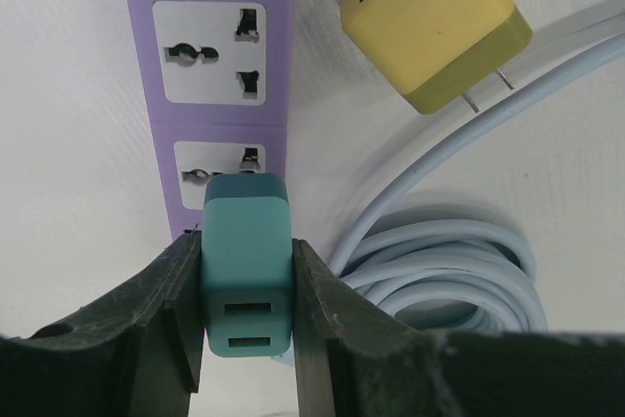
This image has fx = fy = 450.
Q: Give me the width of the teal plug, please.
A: Maybe 2.5 centimeters.
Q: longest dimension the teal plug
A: It's about 5.6 centimeters long.
